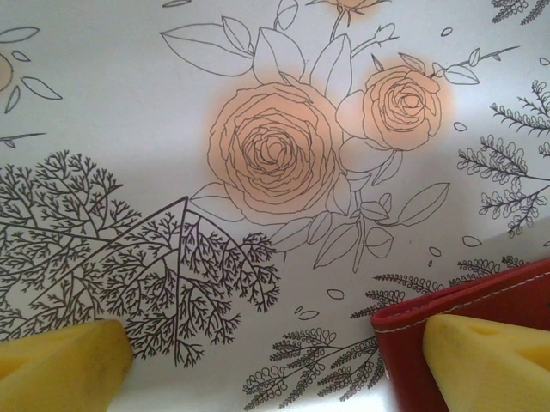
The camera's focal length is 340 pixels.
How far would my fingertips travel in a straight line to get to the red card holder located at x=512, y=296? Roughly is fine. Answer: 7 cm
